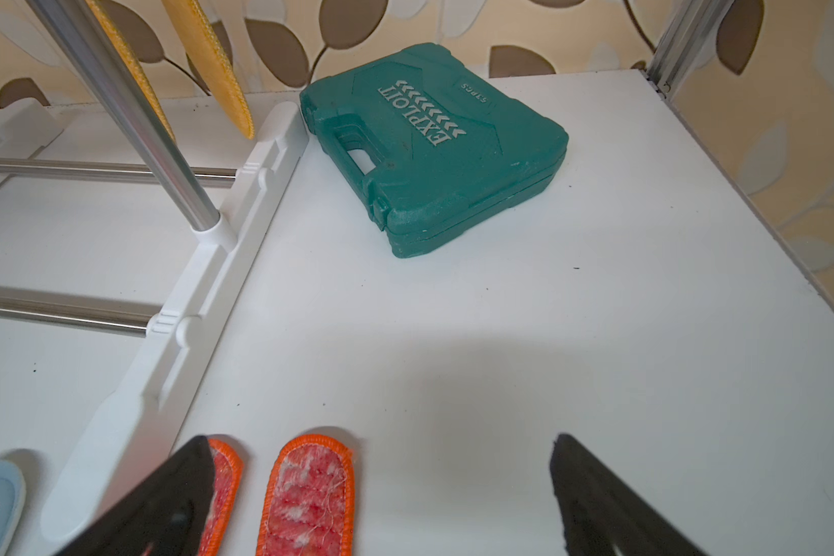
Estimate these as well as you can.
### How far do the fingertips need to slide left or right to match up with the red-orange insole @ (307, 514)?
4.4 centimetres left

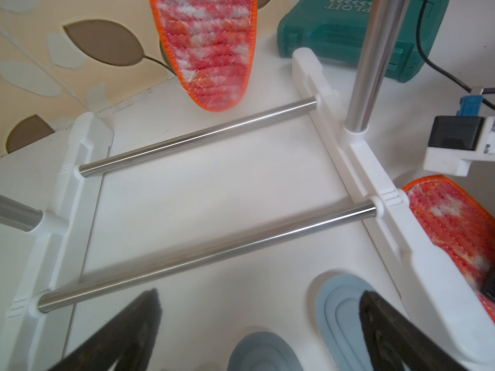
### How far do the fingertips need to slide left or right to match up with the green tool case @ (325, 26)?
11.0 centimetres right

